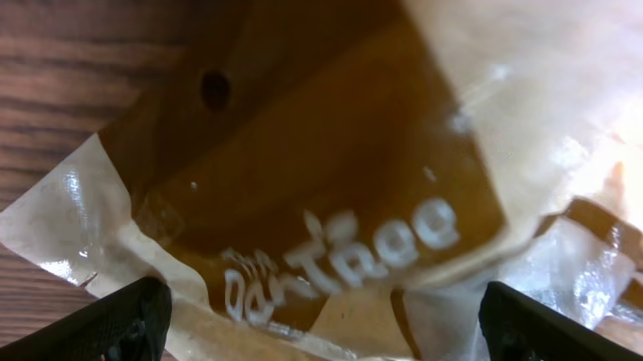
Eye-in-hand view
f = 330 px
* **Own-frame vertical gripper shift toward the packet @ (347,159):** Up
* **side offset from the jaws to the packet @ (347,159):** Right 7 mm
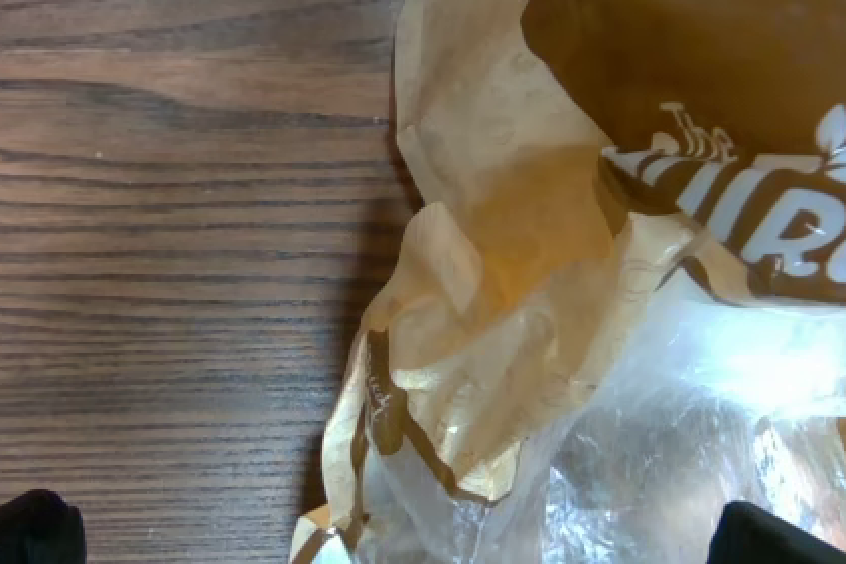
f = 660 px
* **Own-frame vertical gripper shift toward the snack bag @ (615,287):** Up
* **side offset from the jaws to the snack bag @ (615,287):** Right 31 mm
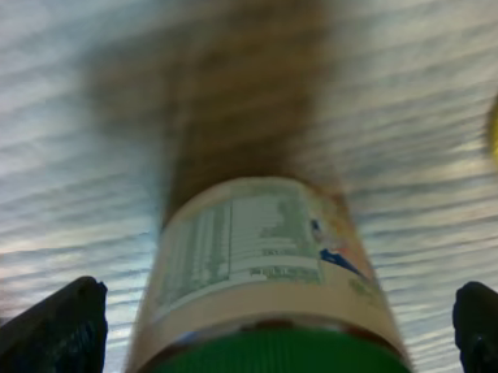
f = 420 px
* **side offset from the jaws to the green lid @ (282,355):** Left 1 mm
